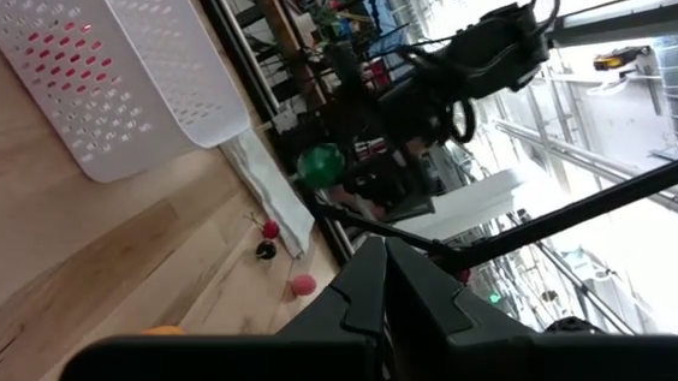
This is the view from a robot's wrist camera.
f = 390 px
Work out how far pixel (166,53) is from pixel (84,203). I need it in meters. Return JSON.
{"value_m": 0.175}
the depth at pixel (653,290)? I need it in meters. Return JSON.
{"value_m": 3.421}
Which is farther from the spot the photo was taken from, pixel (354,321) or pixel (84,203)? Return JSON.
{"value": "pixel (84,203)"}
